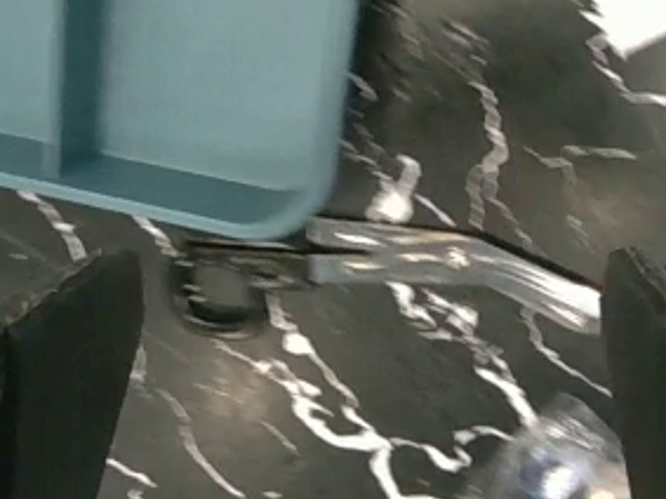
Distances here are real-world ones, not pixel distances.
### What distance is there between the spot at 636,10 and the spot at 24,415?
7.2 inches.

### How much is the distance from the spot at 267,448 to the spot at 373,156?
4.2 inches.

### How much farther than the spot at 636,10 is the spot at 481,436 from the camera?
2.3 inches.

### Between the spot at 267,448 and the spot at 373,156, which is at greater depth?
The spot at 267,448.

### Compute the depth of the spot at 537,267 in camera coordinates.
10.2 inches.

